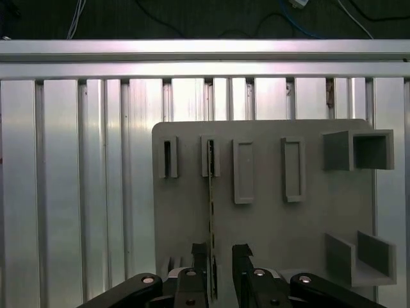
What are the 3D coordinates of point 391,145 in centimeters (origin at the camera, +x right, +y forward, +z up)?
(15.0, 20.1, 0.9)

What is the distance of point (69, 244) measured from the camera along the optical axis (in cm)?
23.6

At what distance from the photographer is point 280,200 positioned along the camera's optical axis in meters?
0.236

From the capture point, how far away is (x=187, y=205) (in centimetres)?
23.3

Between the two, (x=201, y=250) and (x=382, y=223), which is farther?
(x=382, y=223)

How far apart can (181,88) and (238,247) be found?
0.157m

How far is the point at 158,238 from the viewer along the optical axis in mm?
233

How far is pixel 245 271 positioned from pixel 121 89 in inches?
7.81

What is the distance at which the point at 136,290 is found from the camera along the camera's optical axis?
0.096 meters

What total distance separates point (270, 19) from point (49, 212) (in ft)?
3.706

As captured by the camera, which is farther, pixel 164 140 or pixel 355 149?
pixel 355 149

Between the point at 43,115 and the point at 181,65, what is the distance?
140 mm

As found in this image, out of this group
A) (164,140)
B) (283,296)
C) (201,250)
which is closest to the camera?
(283,296)

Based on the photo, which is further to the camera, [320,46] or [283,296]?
[320,46]

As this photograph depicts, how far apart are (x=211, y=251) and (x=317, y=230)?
104 millimetres

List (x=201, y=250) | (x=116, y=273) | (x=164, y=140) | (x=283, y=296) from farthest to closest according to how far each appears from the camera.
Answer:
(x=116, y=273) → (x=164, y=140) → (x=201, y=250) → (x=283, y=296)

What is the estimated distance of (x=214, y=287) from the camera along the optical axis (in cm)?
22.5

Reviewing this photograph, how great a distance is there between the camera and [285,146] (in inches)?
8.99

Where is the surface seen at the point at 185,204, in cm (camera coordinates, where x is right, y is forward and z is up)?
(-1.8, 23.3, -4.4)

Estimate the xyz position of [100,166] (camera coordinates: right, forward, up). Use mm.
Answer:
(-98, 239, -9)

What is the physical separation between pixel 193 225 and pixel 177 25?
1.027m

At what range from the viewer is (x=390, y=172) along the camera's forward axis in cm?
24.8

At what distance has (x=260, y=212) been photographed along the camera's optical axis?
236mm
